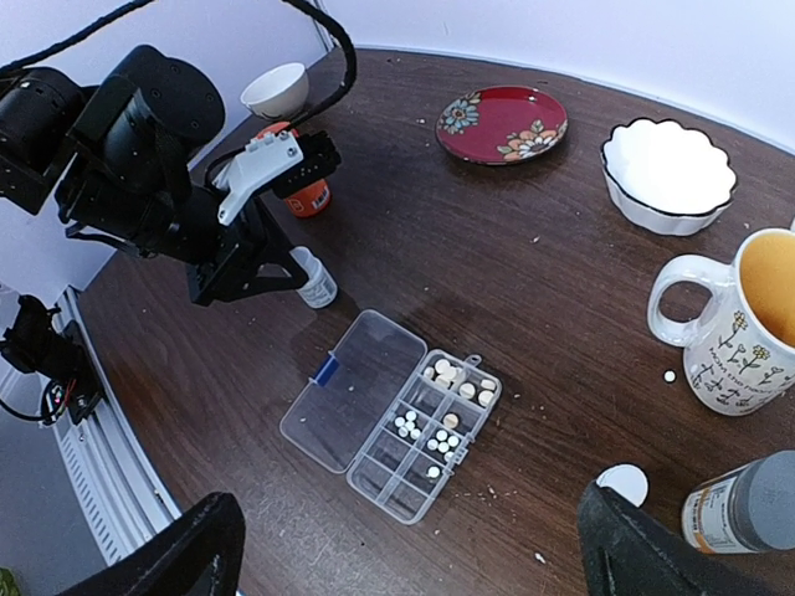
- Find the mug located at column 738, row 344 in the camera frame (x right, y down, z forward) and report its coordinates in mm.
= 194, 29, 190
